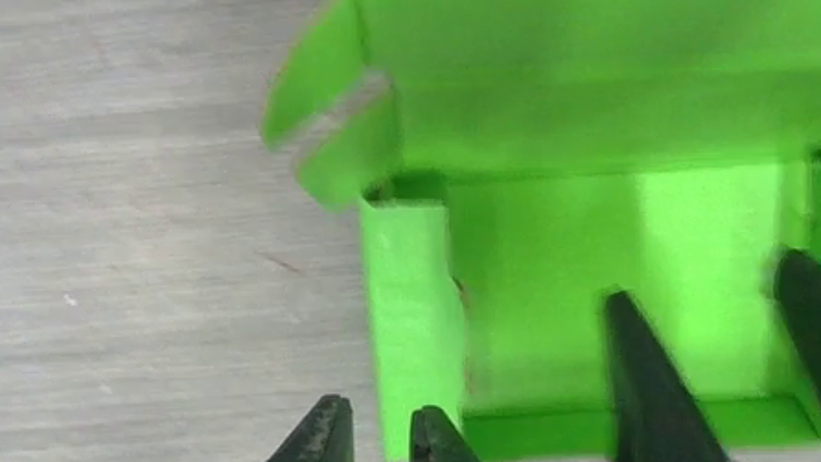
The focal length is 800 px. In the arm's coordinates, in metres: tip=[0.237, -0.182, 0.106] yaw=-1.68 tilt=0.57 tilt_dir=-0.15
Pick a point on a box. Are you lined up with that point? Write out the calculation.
Box: pixel (805, 52)
Spot straight below the gripper: (375, 320)
Gap right in the picture ~ 0.065 m
Gap up in the picture ~ 0.065 m
Picture right, in the arm's axes = (cos(yaw), sin(yaw)) = (cos(-1.68), sin(-1.68)) = (-0.109, -0.994)
Picture up, in the arm's axes = (-sin(yaw), cos(yaw)) = (0.994, -0.109)
Move = gap right * picture right + gap up * picture up = 0.065 * (-0.109, -0.994) + 0.065 * (0.994, -0.109) = (0.058, -0.072) m
New position = tip + move = (0.237, -0.182) + (0.058, -0.072) = (0.295, -0.254) m
Length of the move = sqrt(0.058**2 + (-0.072)**2) = 0.092 m
Lined up (within 0.02 m)? 0.092 >= 0.02, so no
